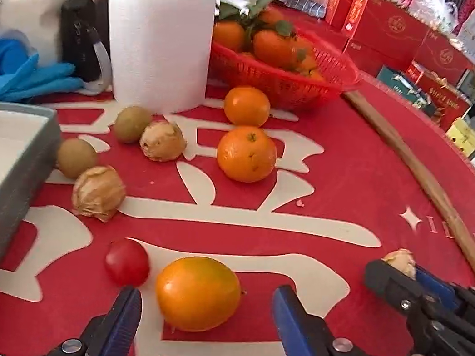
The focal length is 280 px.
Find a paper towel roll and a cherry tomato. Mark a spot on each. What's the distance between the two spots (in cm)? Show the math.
Paper towel roll: at (161, 22), depth ≈ 14.7 cm
Cherry tomato: at (126, 259), depth ≈ 12.4 cm
Offset in the image plane ≈ 14.7 cm
Depth offset = 14.7 − 12.4 = 2.3 cm
Total distance = √(offset in the image plane² + depth offset²) = √(14.7² + 2.3²) = 14.9 cm
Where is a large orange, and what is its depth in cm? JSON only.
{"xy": [247, 106], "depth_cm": 19.2}
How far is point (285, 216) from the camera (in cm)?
17.3
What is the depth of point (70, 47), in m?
0.192
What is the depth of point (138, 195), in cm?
16.6
